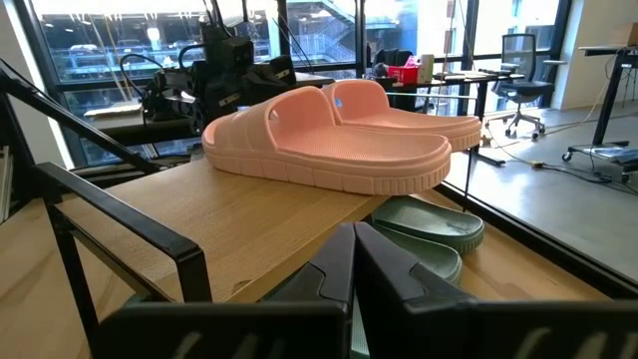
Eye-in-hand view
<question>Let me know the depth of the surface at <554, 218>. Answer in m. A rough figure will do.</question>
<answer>It's about 2.00 metres away.</answer>
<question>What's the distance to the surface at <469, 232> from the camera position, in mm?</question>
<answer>Roughly 399 millimetres from the viewpoint.</answer>
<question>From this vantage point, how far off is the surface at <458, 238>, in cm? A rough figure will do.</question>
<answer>Looks like 39 centimetres.</answer>
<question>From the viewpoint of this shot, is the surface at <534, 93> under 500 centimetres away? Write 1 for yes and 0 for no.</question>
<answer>1</answer>
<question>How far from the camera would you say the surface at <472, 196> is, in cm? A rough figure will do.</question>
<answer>Roughly 51 centimetres from the viewpoint.</answer>
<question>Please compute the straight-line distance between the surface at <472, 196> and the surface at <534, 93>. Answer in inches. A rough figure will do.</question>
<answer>Roughly 144 inches in a straight line.</answer>
